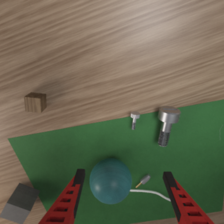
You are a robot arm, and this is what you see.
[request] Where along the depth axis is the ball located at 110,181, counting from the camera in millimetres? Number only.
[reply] 232
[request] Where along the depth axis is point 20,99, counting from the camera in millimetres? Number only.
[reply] 245
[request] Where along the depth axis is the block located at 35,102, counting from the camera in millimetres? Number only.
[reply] 223
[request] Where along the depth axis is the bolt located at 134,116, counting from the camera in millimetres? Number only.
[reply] 241
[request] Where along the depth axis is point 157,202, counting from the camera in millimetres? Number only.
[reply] 336
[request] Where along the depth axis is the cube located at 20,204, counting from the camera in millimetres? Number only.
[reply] 281
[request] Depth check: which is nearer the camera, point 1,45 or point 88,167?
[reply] point 1,45
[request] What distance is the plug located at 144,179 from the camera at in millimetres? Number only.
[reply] 298
